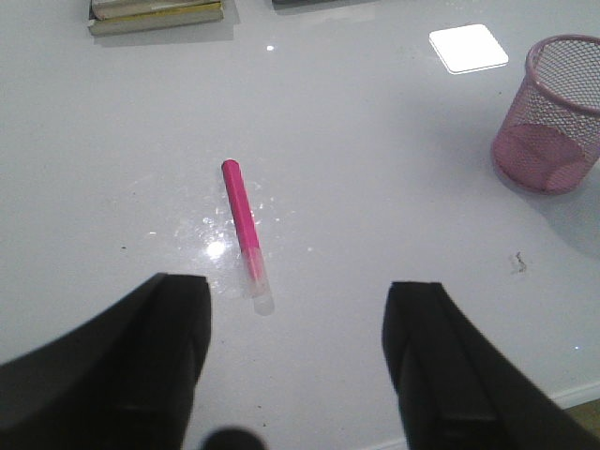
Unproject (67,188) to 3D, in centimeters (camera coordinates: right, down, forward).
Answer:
(-20.8, -1.3, 41.1)

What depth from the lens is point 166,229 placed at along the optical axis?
0.385 m

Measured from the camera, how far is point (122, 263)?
0.367 metres

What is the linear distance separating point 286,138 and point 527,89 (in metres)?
0.207

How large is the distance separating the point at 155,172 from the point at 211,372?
19.2 centimetres

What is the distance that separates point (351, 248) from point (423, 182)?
0.311 feet

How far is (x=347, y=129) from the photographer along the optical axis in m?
0.445

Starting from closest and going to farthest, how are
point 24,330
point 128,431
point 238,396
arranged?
point 128,431
point 238,396
point 24,330

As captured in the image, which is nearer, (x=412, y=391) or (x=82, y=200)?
(x=412, y=391)

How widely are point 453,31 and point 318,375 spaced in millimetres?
414

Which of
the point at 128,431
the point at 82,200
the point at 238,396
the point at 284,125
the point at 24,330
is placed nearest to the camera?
the point at 128,431

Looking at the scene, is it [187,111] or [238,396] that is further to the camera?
[187,111]

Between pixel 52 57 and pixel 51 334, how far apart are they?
33.2cm

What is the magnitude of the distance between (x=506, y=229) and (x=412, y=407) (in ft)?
1.068

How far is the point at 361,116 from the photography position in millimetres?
456

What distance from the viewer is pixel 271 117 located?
0.458 meters

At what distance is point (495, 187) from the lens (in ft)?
1.317

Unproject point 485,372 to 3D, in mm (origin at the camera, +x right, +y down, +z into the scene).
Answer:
(32, 29, 80)

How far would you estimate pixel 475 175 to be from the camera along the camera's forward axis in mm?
409

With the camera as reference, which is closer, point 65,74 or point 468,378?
point 468,378

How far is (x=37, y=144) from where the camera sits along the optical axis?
0.443 metres

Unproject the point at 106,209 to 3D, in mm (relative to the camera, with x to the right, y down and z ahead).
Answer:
(-167, 5, 397)

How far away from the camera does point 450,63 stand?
19.59 inches
